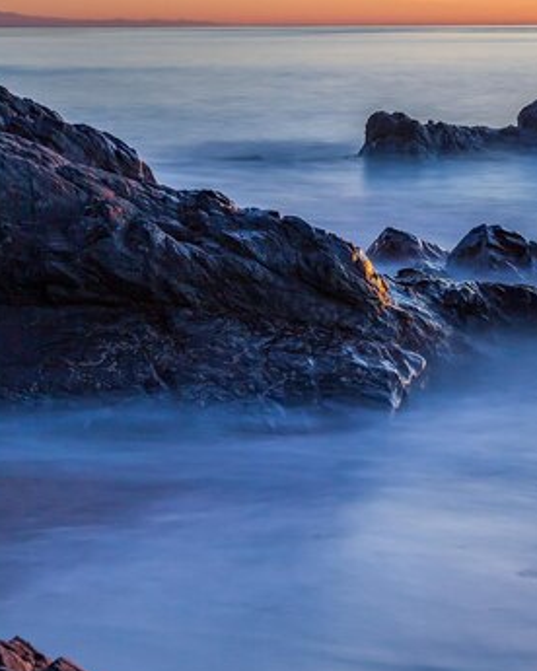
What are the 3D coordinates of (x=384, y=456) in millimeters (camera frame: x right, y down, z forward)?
(761, 792, 9338)

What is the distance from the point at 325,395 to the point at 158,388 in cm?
116

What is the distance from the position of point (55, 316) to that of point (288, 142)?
78.4ft

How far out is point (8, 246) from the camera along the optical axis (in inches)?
388

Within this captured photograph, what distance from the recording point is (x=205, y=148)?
3150 cm

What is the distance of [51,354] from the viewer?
9.80 meters

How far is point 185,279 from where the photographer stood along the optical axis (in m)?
10.1

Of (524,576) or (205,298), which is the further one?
(205,298)

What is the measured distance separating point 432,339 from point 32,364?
3.22 meters

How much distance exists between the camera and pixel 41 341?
9834 millimetres

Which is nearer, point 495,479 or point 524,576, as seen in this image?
point 524,576

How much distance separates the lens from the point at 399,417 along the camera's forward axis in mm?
9977

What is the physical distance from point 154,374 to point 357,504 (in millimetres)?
1965

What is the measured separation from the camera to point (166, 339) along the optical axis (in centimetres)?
998

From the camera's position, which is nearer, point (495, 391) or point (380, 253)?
point (495, 391)

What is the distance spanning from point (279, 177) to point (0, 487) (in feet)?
60.7

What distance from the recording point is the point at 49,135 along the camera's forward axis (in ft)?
44.2

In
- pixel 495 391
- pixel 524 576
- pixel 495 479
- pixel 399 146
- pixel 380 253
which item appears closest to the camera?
pixel 524 576

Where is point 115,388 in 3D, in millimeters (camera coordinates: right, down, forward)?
(-1032, 355, 9679)

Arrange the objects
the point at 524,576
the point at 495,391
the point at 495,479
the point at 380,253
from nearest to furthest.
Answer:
the point at 524,576, the point at 495,479, the point at 495,391, the point at 380,253

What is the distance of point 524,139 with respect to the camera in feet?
102

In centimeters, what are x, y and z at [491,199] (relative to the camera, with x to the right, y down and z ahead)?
(363, -222, 2303)

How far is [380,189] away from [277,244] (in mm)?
14011
